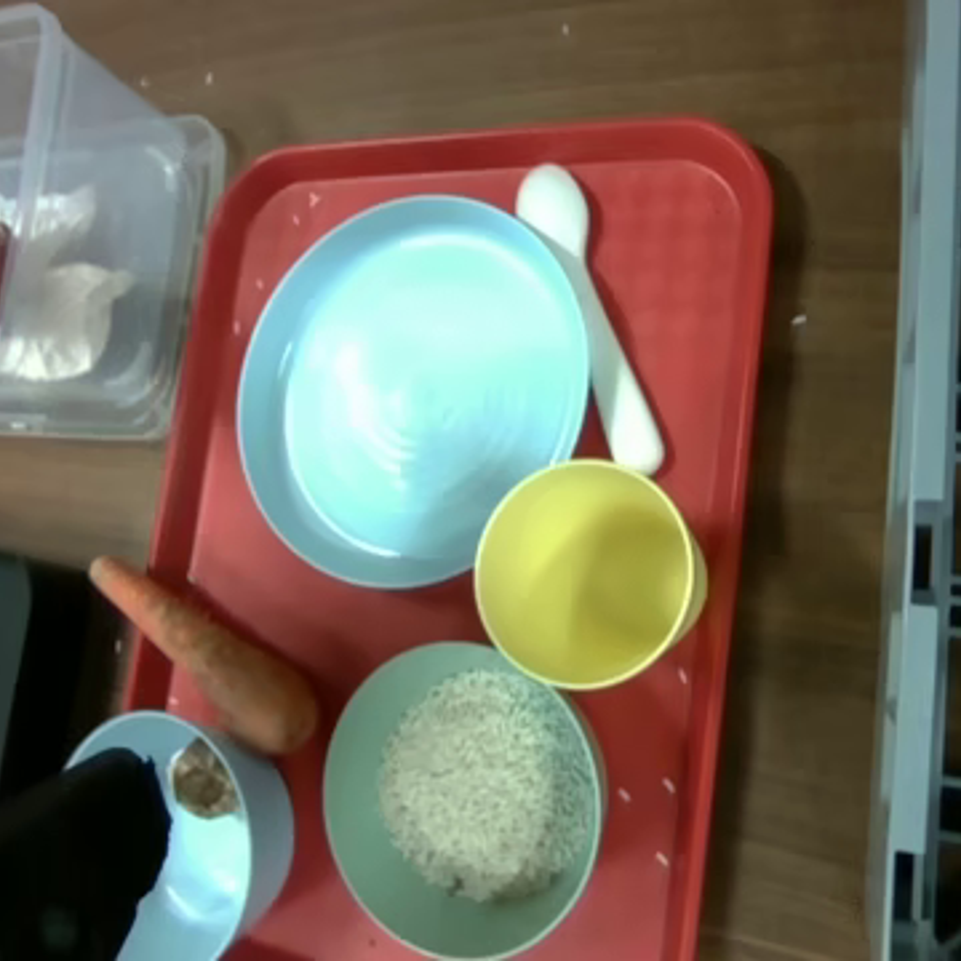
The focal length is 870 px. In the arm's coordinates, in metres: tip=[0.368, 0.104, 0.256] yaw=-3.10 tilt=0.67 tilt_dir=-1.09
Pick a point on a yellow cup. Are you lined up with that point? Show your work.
Yellow cup: pixel (591, 569)
Going straight down, the gripper lands at: (780, 676)
Error right in the picture ≈ -0.074 m
Error up in the picture ≈ 0.043 m
Picture right, in the arm's axes = (cos(yaw), sin(yaw)) = (cos(-3.10), sin(-3.10)) = (-0.999, -0.042)
Picture up, in the arm's axes = (-sin(yaw), cos(yaw)) = (0.042, -0.999)
Move = error right · picture right + error up · picture up = -0.074 · (-0.999, -0.042) + 0.043 · (0.042, -0.999) = (0.076, -0.040) m
New position = tip + move = (0.368, 0.104) + (0.076, -0.040) = (0.444, 0.064) m
Distance to move = √(0.076² + (-0.040)²) = 0.086 m
Lined up (within 0.02 m)? 0.086 ≥ 0.02, so no
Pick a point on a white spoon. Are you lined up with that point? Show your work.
White spoon: pixel (551, 196)
Going straight down, the gripper lands at: (780, 676)
Error right in the picture ≈ -0.093 m
Error up in the picture ≈ 0.214 m
Picture right, in the arm's axes = (cos(yaw), sin(yaw)) = (cos(-3.10), sin(-3.10)) = (-0.999, -0.042)
Picture up, in the arm's axes = (-sin(yaw), cos(yaw)) = (0.042, -0.999)
Move = error right · picture right + error up · picture up = -0.093 · (-0.999, -0.042) + 0.214 · (0.042, -0.999) = (0.102, -0.210) m
New position = tip + move = (0.368, 0.104) + (0.102, -0.210) = (0.470, -0.106) m
Distance to move = √(0.102² + (-0.210)²) = 0.233 m
Lined up (within 0.02 m)? 0.233 ≥ 0.02, so no
